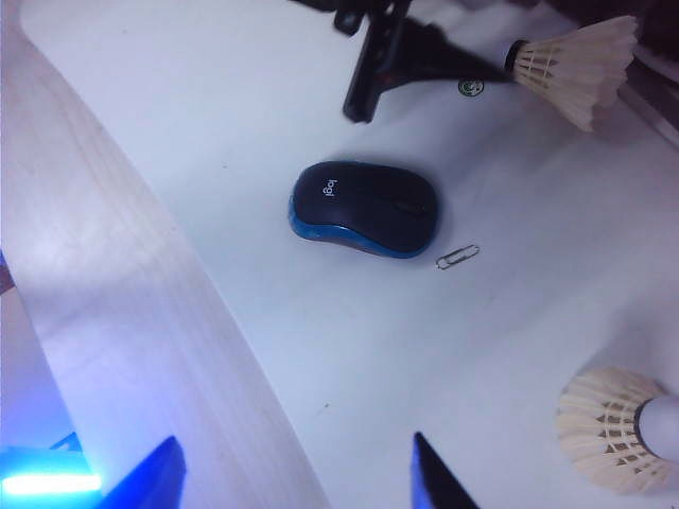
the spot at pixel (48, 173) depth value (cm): 44
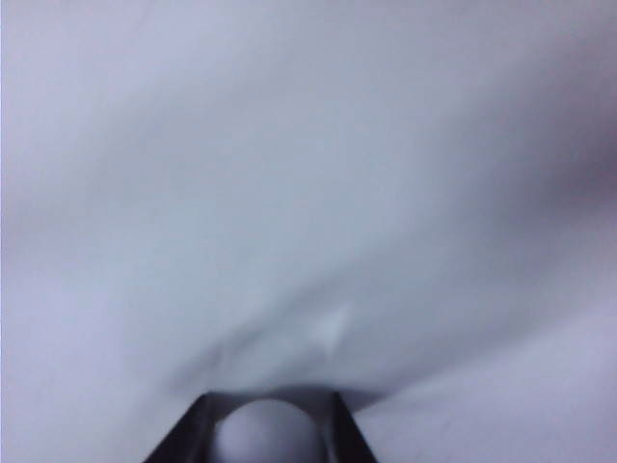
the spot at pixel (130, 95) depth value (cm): 8
